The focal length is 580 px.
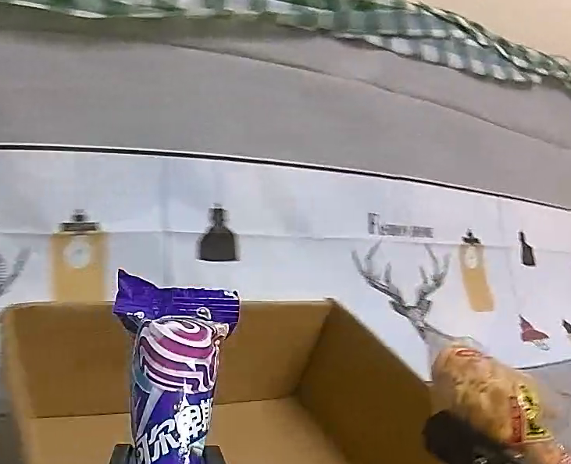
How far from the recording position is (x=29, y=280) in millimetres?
567

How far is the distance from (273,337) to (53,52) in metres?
0.370

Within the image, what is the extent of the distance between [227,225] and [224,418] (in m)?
0.279

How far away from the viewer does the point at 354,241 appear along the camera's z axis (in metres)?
0.800

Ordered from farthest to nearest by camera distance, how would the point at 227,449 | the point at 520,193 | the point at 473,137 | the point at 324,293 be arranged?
the point at 520,193 > the point at 473,137 > the point at 324,293 > the point at 227,449

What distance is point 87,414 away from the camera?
41.9 cm

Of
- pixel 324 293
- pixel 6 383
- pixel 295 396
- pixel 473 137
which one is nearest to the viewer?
pixel 6 383

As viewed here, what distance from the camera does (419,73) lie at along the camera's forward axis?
86.1 centimetres

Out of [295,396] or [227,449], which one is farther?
[295,396]

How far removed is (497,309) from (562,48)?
0.746 meters

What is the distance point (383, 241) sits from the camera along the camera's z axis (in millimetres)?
826

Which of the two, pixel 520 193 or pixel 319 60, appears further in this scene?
pixel 520 193

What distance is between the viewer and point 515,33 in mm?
1140

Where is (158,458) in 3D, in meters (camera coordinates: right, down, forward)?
(-0.028, 0.051, 0.122)

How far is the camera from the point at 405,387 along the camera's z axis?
0.427 metres

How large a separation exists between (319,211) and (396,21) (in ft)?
1.032

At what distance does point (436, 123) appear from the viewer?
2.931ft

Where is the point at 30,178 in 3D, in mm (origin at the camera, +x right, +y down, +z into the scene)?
(-262, -62, 564)

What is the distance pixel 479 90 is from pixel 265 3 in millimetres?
442

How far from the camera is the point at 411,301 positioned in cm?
82.6

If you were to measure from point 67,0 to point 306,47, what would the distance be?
0.316 meters

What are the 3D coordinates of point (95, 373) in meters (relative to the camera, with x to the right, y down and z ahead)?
(-0.140, 0.104, 0.406)

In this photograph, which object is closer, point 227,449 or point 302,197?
point 227,449
